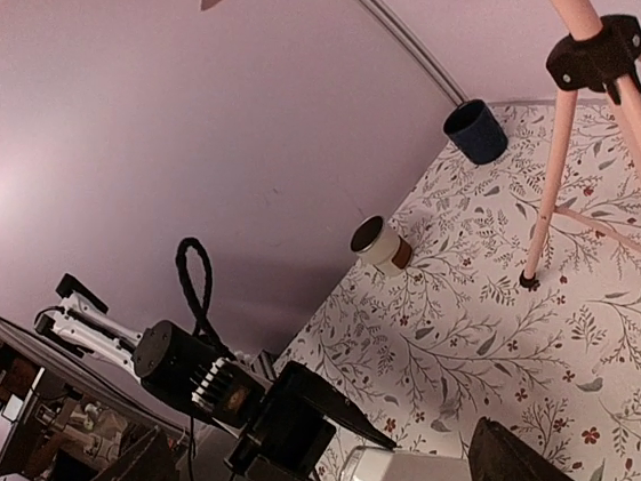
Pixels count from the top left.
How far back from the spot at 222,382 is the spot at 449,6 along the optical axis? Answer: 0.373 m
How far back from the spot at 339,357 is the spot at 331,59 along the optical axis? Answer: 0.116 m
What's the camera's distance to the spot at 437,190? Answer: 0.711 m
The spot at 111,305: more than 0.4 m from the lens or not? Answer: Yes
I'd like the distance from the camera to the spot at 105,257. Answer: 0.696 m
